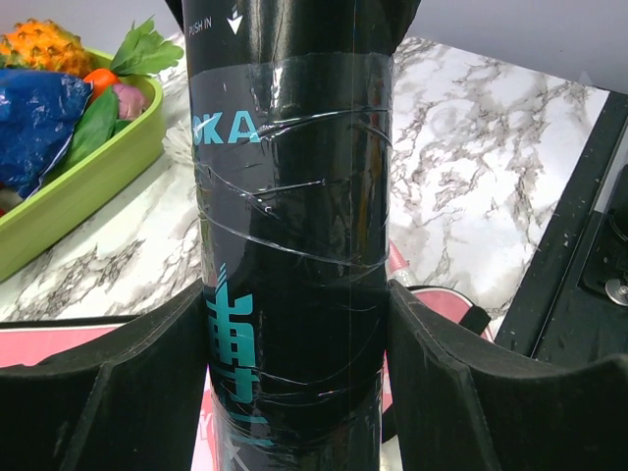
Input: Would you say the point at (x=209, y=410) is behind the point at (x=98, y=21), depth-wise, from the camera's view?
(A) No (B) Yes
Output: A
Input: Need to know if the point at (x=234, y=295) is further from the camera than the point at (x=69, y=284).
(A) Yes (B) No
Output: B
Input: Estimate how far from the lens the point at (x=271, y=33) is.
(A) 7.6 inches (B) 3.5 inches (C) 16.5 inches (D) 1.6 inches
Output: B
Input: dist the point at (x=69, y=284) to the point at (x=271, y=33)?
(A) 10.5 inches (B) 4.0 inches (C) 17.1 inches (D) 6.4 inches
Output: C
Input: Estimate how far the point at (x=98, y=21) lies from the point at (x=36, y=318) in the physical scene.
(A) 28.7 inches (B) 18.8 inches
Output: B
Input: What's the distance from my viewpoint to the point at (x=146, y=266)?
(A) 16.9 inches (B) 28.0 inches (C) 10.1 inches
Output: A
